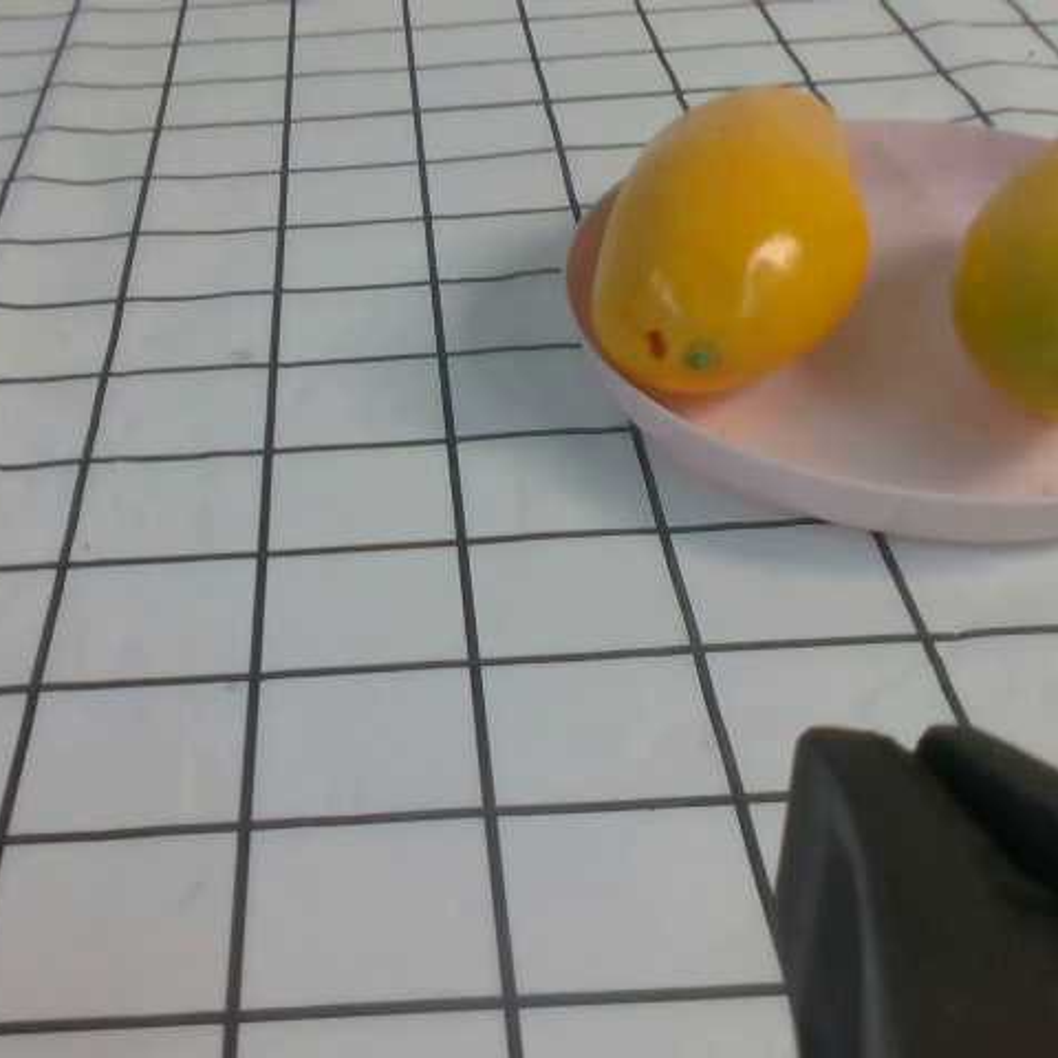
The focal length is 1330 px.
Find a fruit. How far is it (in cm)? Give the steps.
Position in the image: (730, 239)
Endpoints: (602, 242), (867, 242)
Span in pixels = 867 - 602 = 265 px
True span ≈ 6.2 cm
Distance = focal length * true span / span in pixels = 1330 * 6.2 / 265 = 31.1 cm
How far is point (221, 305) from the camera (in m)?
0.406
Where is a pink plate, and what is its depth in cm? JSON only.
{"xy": [873, 439], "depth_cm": 33.5}
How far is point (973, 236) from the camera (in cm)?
32.2
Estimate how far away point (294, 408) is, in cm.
36.5
